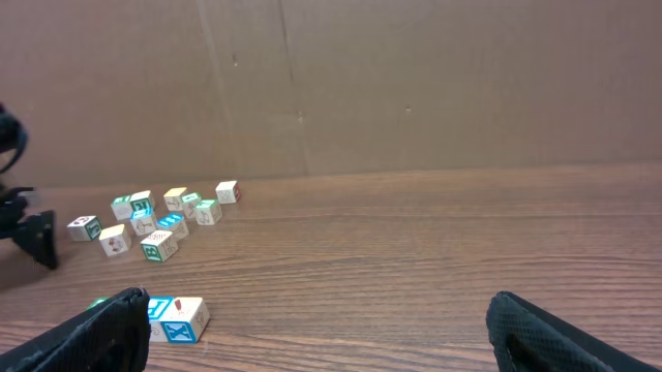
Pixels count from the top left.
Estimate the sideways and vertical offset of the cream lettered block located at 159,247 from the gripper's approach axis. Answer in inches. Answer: left: 8.8 inches, down: 7.4 inches
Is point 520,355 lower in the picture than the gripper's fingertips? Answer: yes
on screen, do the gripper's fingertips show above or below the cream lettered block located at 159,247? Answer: below
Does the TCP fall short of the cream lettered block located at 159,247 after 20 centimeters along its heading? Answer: yes
